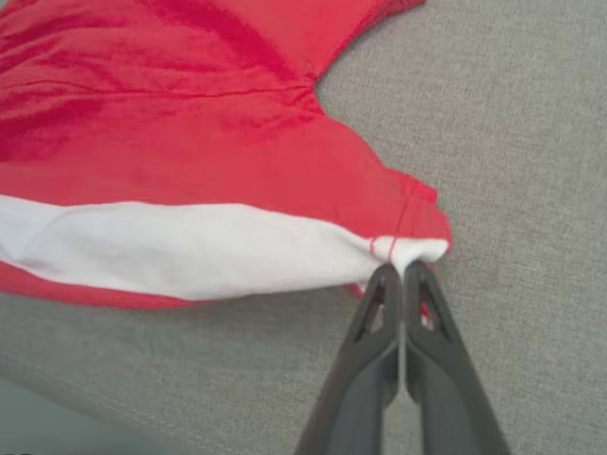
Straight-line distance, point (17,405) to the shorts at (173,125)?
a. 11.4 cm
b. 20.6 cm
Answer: b. 20.6 cm
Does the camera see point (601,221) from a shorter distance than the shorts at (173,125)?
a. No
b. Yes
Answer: b. Yes
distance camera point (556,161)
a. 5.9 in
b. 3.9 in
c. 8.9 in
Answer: c. 8.9 in
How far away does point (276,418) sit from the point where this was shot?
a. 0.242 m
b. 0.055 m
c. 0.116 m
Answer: a. 0.242 m
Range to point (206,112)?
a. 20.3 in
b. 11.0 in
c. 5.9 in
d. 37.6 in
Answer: b. 11.0 in
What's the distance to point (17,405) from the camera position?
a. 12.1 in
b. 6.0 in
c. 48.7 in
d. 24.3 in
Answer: a. 12.1 in
